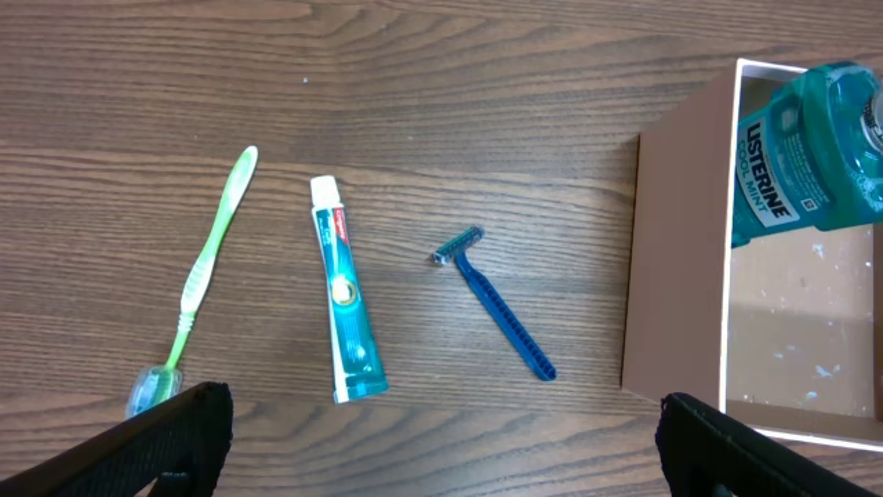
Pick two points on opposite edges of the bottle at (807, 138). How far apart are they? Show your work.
Real size: about 7.4 cm
Endpoints: (807, 72), (807, 225)
Size in pixels = 225 - 72 = 153 px
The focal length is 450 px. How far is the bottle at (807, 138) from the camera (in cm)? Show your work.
Depth = focal length * real size / size in pixels = 450 * 7.4 / 153 = 21.8 cm
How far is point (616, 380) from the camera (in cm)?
30.5
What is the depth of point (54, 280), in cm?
29.0
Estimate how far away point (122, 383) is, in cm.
28.4
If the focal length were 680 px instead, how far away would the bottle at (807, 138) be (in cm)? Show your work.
Depth = focal length * real size / size in pixels = 680 * 7.4 / 153 = 32.9 cm
